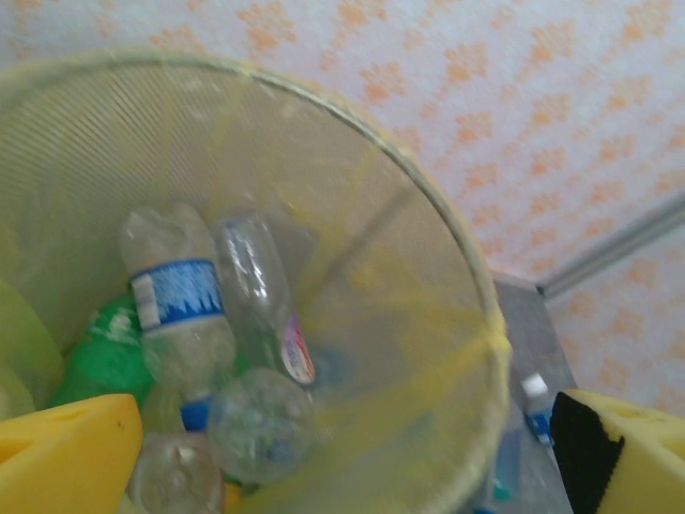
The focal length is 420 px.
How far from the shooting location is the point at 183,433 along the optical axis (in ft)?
0.889

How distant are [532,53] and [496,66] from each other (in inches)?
1.58

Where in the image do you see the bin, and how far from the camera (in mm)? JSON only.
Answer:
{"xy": [471, 268], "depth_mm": 261}

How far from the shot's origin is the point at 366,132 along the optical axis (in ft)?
0.941

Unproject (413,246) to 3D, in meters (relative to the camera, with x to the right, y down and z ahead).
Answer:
(0.053, -0.008, 0.295)

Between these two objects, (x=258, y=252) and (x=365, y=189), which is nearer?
(x=365, y=189)

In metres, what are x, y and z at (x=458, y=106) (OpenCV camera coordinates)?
(0.150, -0.187, 0.519)

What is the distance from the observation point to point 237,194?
324 mm

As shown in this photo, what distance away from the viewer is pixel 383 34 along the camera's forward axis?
44.0 cm

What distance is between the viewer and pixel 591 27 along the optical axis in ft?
1.476

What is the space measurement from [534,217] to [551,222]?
1.57 inches

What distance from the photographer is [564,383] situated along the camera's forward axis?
0.709 meters

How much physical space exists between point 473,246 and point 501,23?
12.13 inches

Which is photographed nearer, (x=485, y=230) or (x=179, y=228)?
(x=179, y=228)

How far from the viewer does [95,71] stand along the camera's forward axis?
0.663 feet

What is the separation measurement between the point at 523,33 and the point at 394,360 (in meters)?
0.387

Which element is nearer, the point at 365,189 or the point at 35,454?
the point at 35,454

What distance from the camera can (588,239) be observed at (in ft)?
2.516
